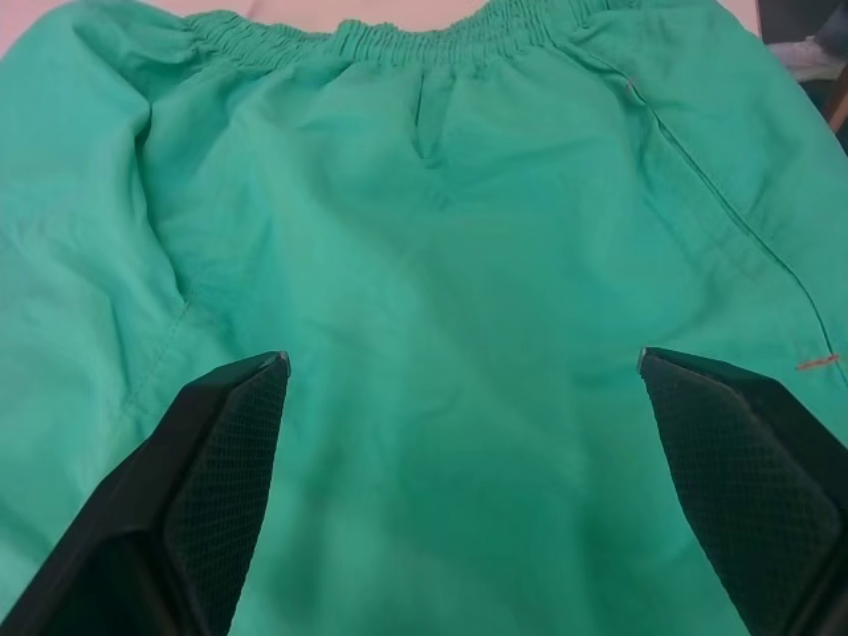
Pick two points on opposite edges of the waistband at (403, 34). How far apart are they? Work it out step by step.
Actual span: about 17.8 cm
Edge pixels: (205, 42), (575, 28)
Span in the image = sqrt((575 - 205)^2 + (42 - 28)^2) = 370 px
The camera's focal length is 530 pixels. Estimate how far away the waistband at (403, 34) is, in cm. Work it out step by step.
Distance from the camera = focal length * actual span / span in the image = 530 * 17.8 / 370 = 25.5 cm
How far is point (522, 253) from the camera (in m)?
0.183
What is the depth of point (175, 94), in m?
0.241
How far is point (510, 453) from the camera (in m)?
0.149
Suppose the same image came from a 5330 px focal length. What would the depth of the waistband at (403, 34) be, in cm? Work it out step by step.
Distance from the camera = focal length * actual span / span in the image = 5330 * 17.8 / 370 = 256.4 cm
